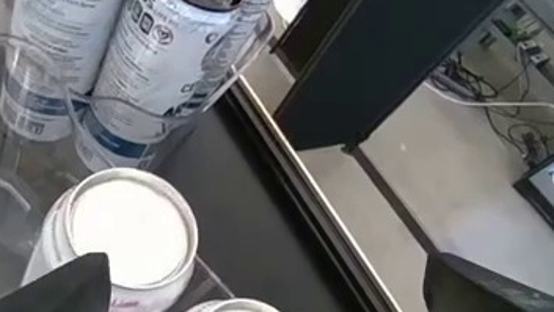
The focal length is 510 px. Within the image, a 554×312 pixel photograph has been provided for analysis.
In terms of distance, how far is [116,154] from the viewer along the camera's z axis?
321 millimetres

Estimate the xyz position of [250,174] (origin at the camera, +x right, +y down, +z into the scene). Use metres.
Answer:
(-0.024, 0.017, 0.438)

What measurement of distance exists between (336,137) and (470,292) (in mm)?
1712

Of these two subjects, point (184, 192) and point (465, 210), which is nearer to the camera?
point (184, 192)

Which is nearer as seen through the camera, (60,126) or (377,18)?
(60,126)

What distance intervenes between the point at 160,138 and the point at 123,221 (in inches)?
5.29

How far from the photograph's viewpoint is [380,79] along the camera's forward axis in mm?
1599

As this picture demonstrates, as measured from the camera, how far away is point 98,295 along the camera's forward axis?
9.5cm

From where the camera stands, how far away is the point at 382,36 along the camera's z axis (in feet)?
4.59

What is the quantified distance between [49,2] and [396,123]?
6.883ft

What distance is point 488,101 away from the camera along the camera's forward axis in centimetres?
278.2

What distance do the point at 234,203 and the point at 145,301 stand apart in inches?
8.75

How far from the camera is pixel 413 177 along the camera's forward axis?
6.840 feet

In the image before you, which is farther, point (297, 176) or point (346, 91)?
point (346, 91)

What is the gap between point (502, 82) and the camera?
288.6 cm

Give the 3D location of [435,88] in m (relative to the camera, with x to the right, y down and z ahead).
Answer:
(0.774, -0.329, 2.655)

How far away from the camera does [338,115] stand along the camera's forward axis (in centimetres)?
166.2

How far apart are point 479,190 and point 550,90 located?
0.79 m

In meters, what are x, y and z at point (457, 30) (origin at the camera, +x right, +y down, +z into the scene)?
(0.513, -0.359, 1.561)

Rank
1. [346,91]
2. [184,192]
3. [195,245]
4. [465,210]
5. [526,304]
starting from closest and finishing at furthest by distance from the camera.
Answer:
[526,304], [195,245], [184,192], [346,91], [465,210]

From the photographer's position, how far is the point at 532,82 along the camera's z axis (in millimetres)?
2771

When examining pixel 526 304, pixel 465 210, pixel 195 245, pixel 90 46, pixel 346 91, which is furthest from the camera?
pixel 465 210

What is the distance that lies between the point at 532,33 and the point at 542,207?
934 millimetres
